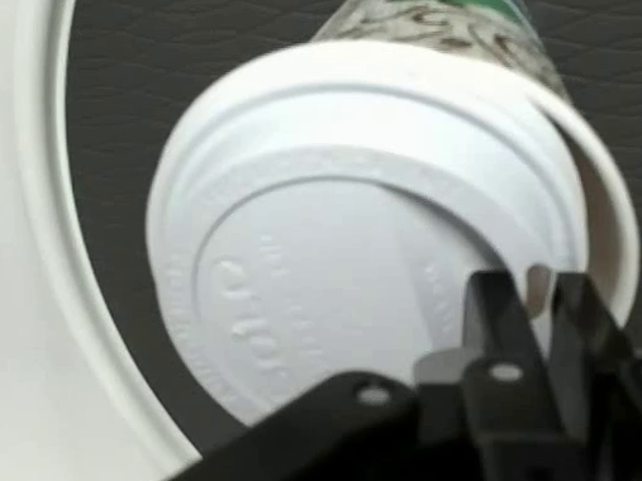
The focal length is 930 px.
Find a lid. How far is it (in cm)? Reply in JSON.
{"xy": [360, 180], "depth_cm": 16.0}
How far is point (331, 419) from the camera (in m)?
0.115
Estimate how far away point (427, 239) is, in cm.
16.4
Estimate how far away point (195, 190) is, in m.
0.167
